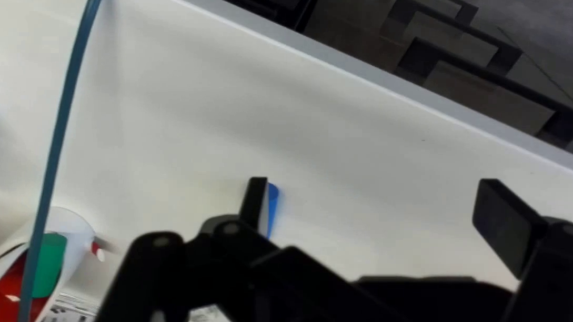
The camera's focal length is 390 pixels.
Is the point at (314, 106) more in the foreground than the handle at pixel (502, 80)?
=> Yep
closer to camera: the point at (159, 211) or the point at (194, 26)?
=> The point at (194, 26)
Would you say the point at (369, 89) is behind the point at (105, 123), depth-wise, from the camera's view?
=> Nope
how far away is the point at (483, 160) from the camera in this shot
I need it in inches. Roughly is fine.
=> 13 inches
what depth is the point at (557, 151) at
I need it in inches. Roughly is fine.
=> 13 inches
